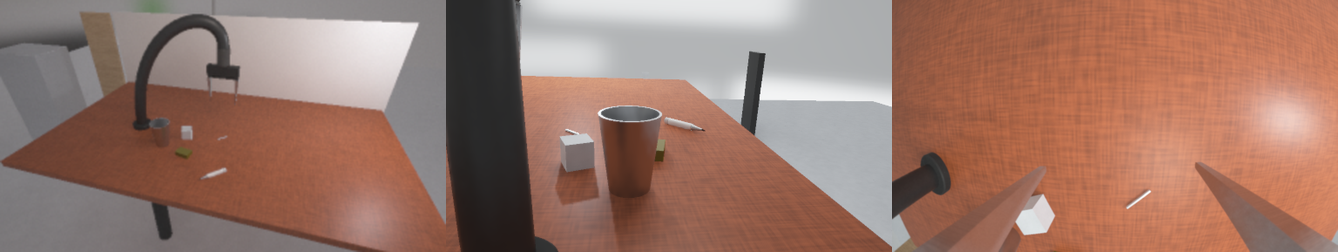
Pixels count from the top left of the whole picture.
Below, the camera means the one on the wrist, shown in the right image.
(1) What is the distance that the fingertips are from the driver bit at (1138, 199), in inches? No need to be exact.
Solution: 6
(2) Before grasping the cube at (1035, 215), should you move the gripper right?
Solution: Nope.
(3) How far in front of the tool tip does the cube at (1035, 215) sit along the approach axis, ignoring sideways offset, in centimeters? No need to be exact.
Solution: 8
